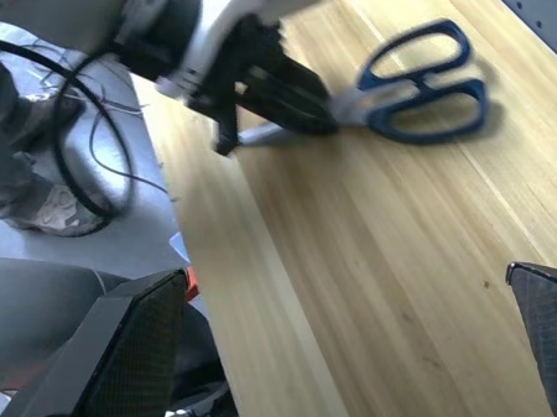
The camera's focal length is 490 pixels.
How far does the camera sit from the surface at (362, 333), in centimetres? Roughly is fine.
27 cm.
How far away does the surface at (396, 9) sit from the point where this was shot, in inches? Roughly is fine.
16 in.
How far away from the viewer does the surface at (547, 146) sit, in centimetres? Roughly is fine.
31 cm.
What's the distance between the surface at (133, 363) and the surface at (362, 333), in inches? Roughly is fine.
9 in.
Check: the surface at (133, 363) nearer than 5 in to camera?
Yes.
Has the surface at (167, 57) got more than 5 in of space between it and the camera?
Yes.
